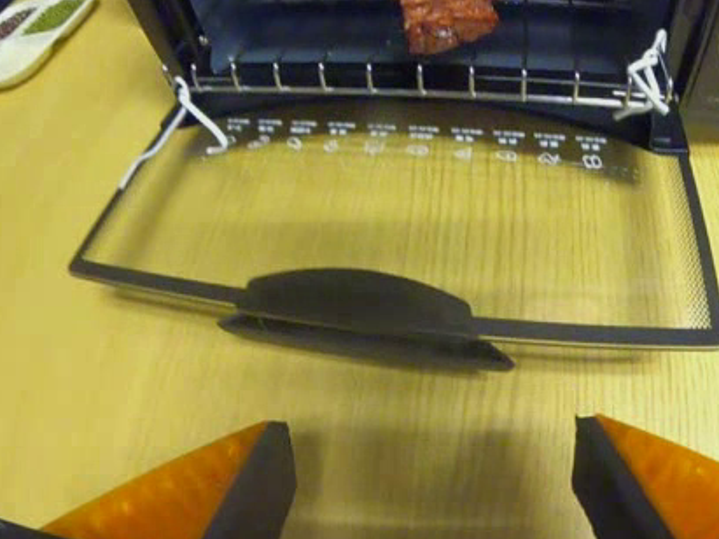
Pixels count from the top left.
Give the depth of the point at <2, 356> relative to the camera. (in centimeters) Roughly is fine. 26
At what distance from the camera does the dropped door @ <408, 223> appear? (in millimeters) 254
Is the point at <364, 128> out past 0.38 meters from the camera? no
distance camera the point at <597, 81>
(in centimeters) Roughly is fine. 23
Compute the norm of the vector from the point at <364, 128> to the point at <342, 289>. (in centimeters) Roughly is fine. 13
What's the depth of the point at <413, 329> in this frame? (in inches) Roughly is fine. 7
